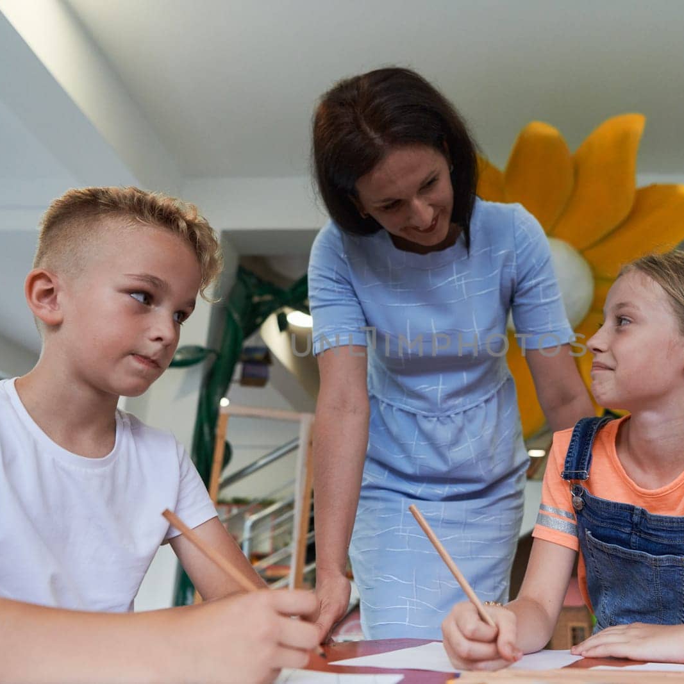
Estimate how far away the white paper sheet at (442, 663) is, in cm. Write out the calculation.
Opposite edges: (332, 663), (580, 658)
Actual size ≈ 22.3 cm
Apparent size = sqrt((580 - 332)^2 + (663 - 658)^2) = 248 px
Focal length ≈ 780 px
Distance from the camera = focal length * actual size / apparent size = 780 * 22.3 / 248 = 70.1 cm
